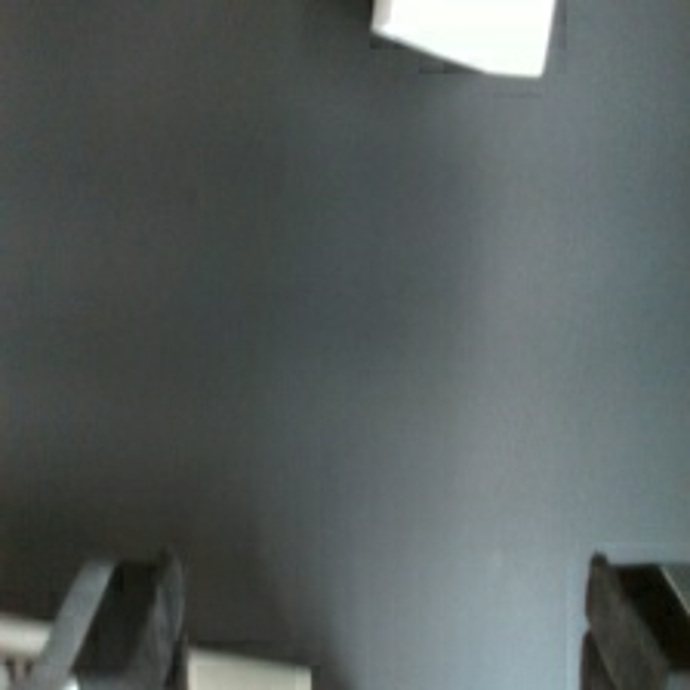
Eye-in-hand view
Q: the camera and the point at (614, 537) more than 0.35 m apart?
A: Nope.
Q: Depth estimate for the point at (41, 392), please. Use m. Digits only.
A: 0.129
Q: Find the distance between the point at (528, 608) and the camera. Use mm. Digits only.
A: 152
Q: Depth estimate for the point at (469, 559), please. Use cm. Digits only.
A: 14.7
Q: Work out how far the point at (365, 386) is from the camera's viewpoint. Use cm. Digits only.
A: 13.7
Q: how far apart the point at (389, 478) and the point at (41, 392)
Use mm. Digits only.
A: 95
